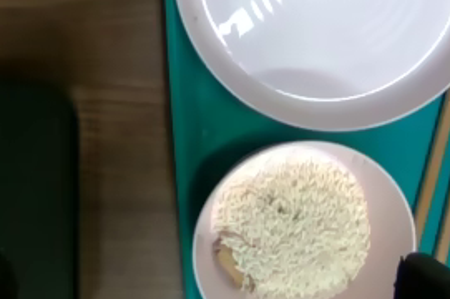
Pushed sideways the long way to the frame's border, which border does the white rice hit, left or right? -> left
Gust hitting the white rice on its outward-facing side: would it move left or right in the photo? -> left
